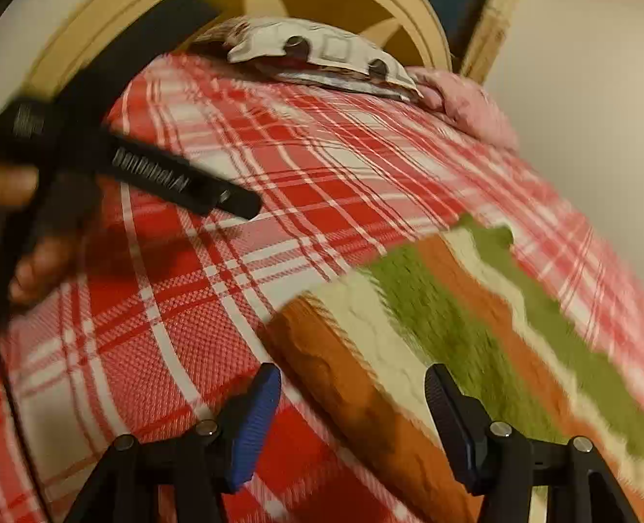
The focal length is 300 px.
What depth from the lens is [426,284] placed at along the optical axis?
0.590 ft

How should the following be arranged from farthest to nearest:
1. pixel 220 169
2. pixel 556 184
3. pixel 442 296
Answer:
pixel 556 184, pixel 220 169, pixel 442 296

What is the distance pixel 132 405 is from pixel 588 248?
88.7 centimetres

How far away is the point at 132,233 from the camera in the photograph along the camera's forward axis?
0.568ft

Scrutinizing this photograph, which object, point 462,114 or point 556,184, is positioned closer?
point 462,114

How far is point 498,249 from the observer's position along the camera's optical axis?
25.1 cm

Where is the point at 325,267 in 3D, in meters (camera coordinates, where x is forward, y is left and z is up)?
(0.201, -0.002, -0.004)

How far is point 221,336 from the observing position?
0.464 feet

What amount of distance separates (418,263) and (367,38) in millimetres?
1162

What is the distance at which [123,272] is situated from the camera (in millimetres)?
151

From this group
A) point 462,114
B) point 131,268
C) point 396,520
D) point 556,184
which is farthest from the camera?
point 556,184

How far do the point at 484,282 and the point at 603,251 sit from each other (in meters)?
0.897

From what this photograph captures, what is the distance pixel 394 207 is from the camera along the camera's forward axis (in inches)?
11.71

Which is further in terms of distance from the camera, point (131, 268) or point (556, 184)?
point (556, 184)

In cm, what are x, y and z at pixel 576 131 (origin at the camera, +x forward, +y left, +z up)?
(116.4, -146.6, 83.4)

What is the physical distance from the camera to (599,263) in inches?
19.33

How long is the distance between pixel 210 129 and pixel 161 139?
61 mm

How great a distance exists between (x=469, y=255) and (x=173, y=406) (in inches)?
8.88

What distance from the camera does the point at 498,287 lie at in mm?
201

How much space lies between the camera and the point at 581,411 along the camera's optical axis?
0.468 ft

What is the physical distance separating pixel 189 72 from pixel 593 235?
4.134 ft

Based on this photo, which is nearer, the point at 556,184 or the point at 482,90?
the point at 482,90

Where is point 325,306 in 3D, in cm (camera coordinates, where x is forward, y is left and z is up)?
(14.2, -0.2, -2.2)
